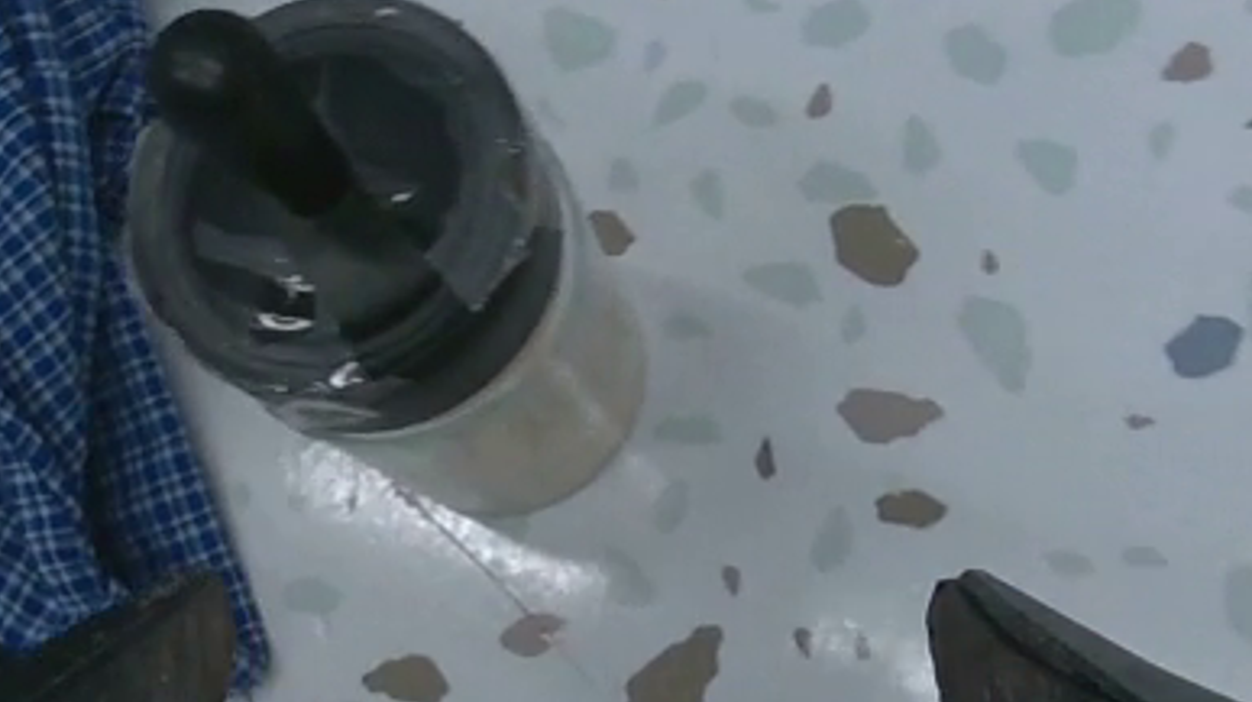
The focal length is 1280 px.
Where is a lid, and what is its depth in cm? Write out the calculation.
Pixel: (341, 205)
Opposite edges: (131, 213), (558, 213)
Apparent span = 558 - 131 = 427 px
Actual span ~ 6.3 cm
Depth = focal length * actual span / apparent span = 1280 * 6.3 / 427 = 18.9 cm
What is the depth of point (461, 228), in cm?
17.5
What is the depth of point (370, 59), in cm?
18.3
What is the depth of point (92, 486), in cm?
28.6
